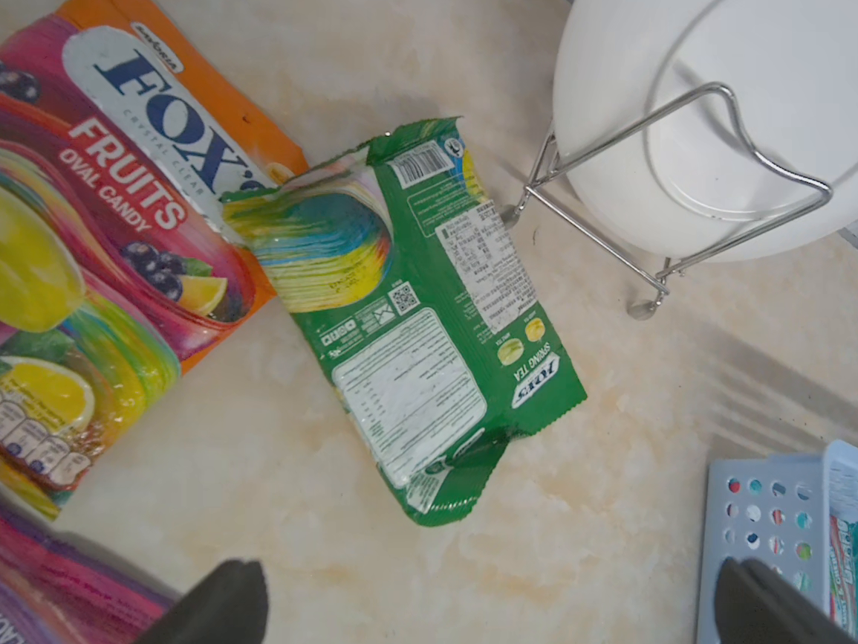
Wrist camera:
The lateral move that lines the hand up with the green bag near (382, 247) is 45 mm to the left.
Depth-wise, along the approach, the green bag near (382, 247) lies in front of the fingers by 161 mm.
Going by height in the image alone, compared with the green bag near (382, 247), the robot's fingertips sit lower.
